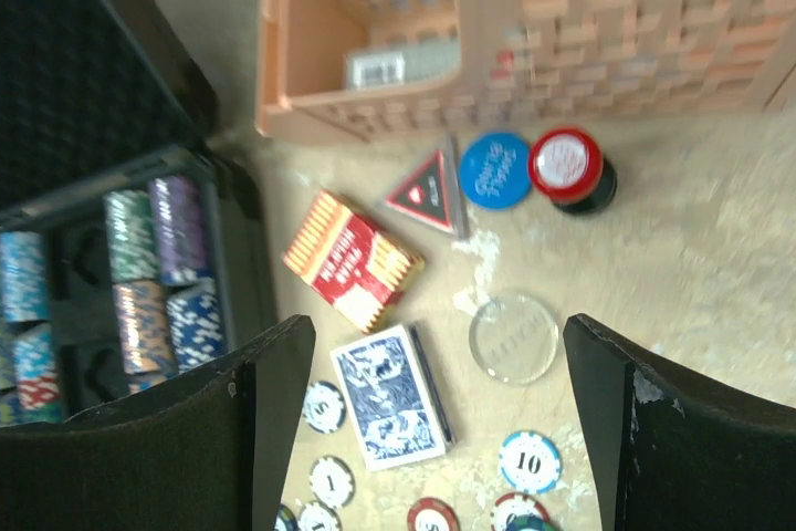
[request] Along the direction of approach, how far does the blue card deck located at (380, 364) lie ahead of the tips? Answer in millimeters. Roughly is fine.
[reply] 76 mm or so.
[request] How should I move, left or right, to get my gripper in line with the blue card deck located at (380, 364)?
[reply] Left!
